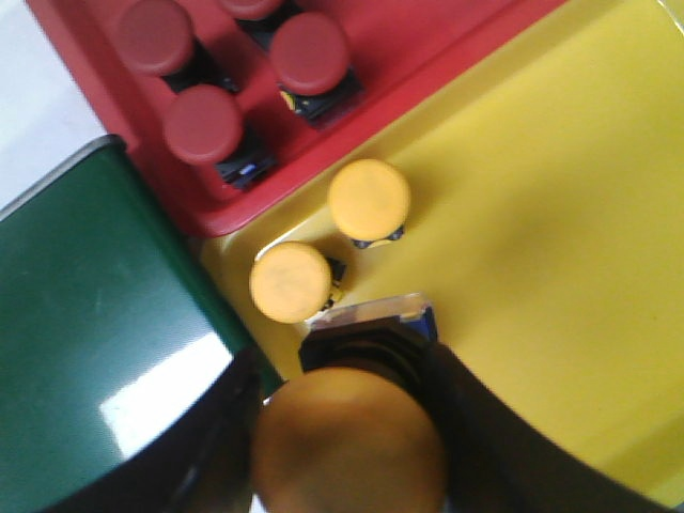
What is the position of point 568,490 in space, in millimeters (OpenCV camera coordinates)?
(28, 30, 64)

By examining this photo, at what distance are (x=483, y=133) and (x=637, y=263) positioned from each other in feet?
0.38

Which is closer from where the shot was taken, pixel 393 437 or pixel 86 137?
pixel 393 437

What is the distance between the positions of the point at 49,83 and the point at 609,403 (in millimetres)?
393

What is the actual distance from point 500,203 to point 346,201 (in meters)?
0.11

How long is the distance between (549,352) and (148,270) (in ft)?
0.74

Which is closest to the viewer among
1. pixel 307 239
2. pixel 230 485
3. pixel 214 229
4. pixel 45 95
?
pixel 230 485

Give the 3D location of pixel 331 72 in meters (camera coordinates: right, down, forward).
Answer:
(-0.003, -0.079, 0.243)

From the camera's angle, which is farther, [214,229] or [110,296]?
[214,229]

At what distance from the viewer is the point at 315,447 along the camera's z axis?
8.8 centimetres

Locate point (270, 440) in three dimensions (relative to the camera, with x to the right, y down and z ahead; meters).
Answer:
(-0.012, 0.034, 0.092)

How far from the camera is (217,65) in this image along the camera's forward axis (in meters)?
0.30

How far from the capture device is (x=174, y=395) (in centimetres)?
25.6

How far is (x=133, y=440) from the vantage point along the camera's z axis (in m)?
0.26

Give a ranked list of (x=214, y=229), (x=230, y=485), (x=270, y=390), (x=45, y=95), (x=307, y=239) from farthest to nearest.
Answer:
(x=45, y=95), (x=307, y=239), (x=214, y=229), (x=270, y=390), (x=230, y=485)

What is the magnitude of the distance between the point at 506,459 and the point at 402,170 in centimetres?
25.7

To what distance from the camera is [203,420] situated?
0.08 meters

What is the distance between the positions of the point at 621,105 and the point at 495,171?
8.0cm

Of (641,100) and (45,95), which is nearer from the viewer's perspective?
(641,100)

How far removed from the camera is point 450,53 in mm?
287

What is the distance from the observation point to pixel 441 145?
1.036 ft

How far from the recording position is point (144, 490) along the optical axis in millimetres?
65

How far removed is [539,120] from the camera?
31.0 cm
